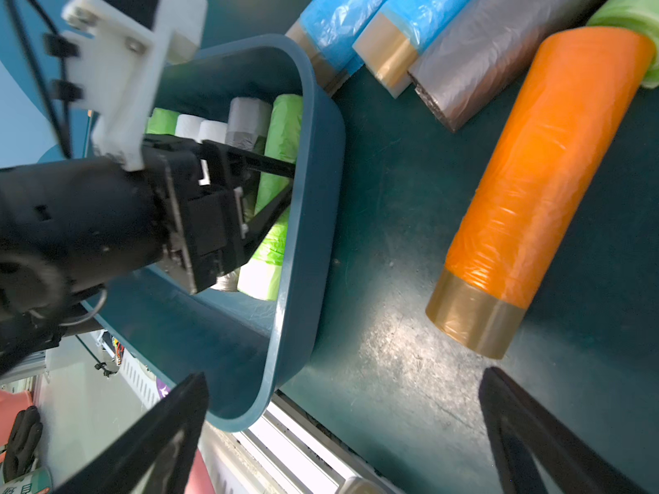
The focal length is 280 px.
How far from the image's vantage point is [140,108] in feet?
0.40

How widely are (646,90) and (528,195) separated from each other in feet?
0.27

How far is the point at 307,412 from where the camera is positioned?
244 mm

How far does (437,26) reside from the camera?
158mm

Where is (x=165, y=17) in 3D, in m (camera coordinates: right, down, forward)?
(-0.075, -0.098, 0.123)

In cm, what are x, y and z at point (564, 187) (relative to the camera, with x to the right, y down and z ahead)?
(10.5, -2.5, 12.2)

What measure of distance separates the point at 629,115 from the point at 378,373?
203 millimetres

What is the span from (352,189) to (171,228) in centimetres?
13.6

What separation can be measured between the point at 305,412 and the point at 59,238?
0.22 meters

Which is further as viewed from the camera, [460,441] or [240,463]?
[240,463]

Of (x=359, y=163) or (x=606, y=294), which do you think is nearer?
(x=606, y=294)

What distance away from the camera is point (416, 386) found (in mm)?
195

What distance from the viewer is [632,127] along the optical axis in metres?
0.14

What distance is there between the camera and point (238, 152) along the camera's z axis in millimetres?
149

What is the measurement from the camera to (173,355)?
0.25 m

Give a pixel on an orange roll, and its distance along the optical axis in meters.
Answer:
(536,179), 0.126 meters

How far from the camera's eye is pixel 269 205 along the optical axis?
184 mm

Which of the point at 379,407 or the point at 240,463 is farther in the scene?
the point at 240,463
